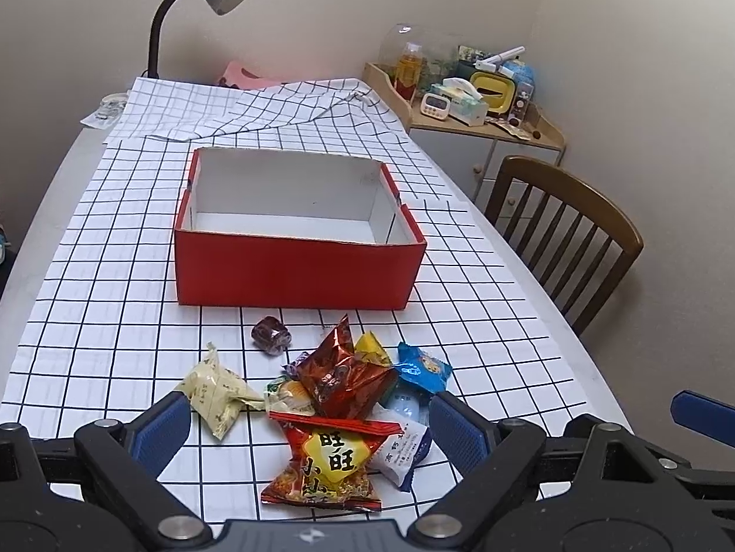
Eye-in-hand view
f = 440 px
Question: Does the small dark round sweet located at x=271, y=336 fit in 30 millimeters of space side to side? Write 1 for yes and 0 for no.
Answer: 0

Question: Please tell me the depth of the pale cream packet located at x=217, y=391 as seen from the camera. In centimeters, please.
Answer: 38.7 centimeters.

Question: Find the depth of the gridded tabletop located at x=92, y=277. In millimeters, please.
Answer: 520 millimeters.

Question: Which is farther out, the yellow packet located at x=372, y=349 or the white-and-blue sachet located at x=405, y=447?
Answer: The yellow packet.

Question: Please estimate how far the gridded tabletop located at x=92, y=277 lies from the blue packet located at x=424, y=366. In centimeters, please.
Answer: 41.8 centimeters.

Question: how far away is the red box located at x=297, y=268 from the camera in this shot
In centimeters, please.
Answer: 48.5 centimeters.

